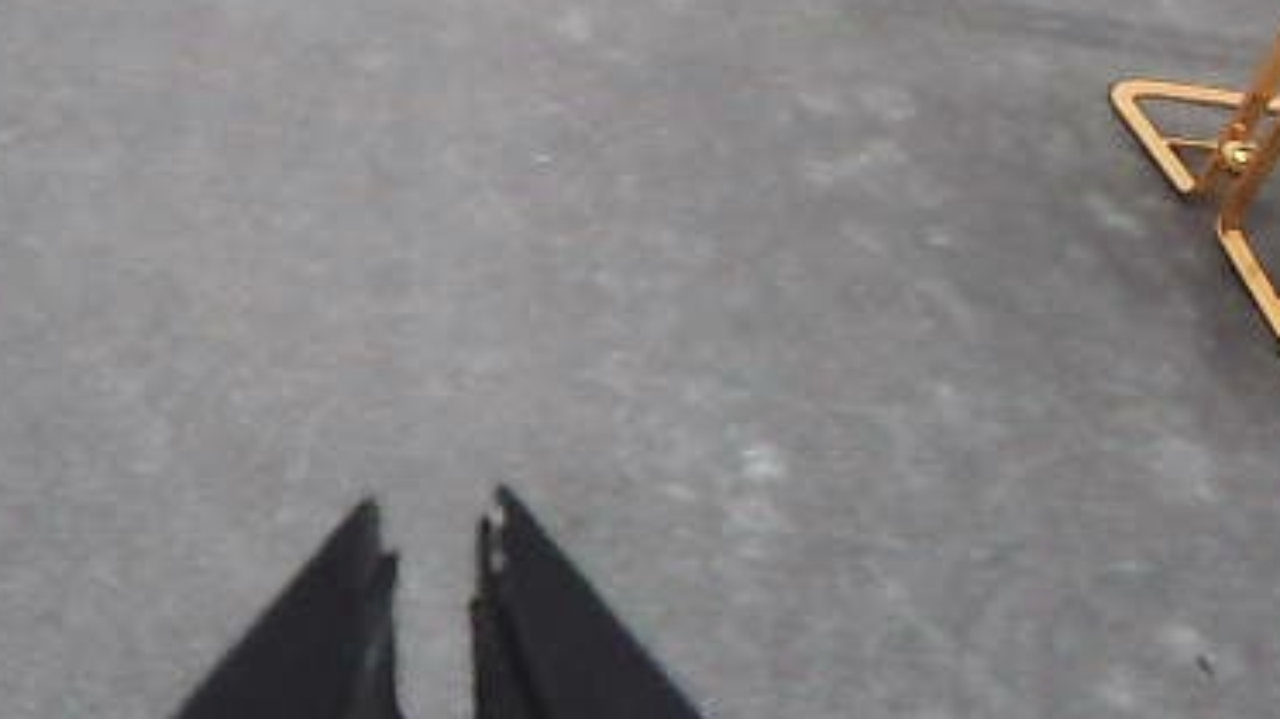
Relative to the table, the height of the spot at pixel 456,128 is 0.000 meters.
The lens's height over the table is 0.204 meters.
